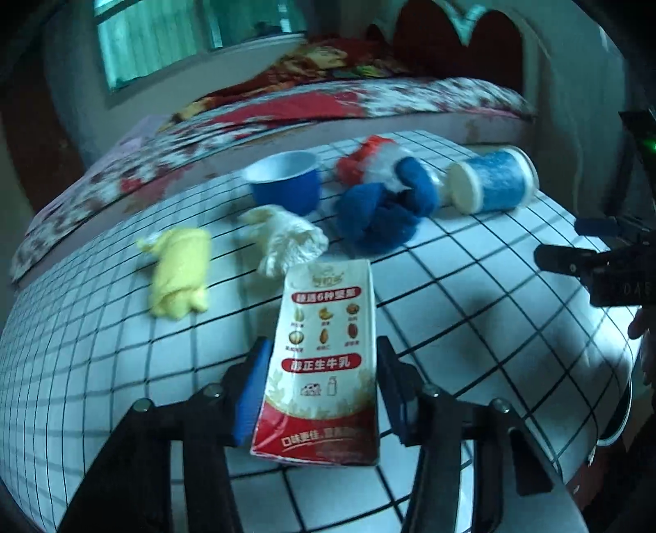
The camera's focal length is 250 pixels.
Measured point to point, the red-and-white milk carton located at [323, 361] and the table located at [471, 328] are 10 centimeters apart.
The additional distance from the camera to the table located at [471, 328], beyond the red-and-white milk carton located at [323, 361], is 3 centimeters.
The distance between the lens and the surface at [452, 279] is 17 centimeters.
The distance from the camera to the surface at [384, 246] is 19 centimeters.
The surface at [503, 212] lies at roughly 21 centimeters from the camera.
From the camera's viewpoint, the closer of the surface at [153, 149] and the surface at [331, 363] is the surface at [331, 363].
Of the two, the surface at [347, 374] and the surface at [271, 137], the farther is the surface at [271, 137].
